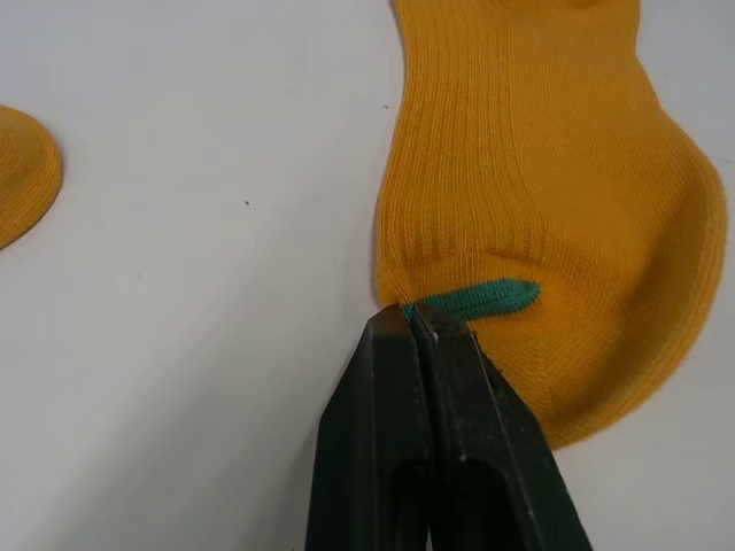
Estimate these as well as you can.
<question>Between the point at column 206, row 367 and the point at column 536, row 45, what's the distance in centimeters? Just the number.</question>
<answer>14.2</answer>
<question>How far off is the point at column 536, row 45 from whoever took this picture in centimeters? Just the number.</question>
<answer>14.9</answer>
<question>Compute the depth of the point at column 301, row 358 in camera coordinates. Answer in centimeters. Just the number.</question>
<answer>9.5</answer>
